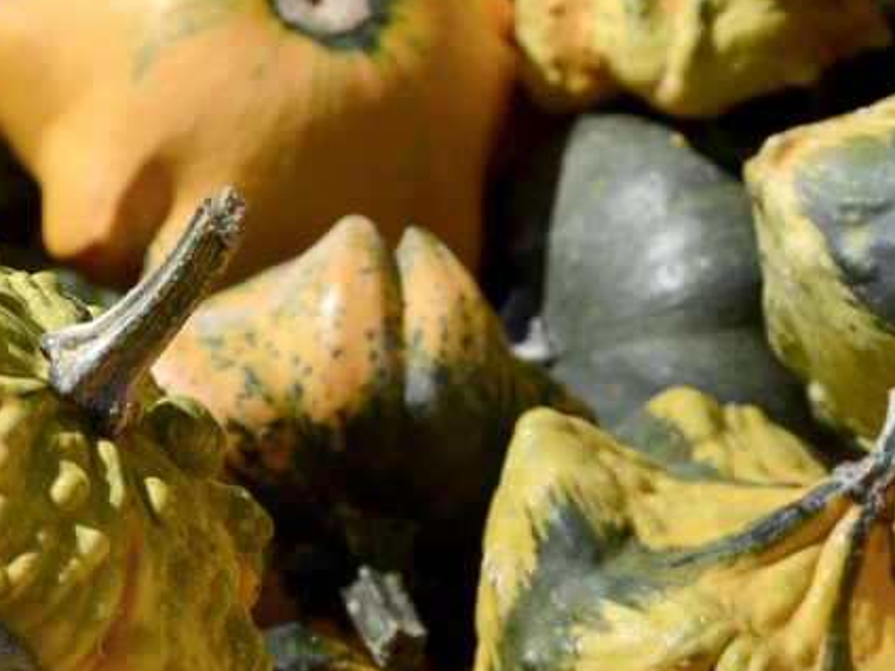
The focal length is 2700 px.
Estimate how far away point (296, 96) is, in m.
0.590
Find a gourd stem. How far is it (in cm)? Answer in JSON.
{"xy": [142, 321], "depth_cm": 39.6}
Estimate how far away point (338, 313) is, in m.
0.526
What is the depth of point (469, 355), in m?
0.531
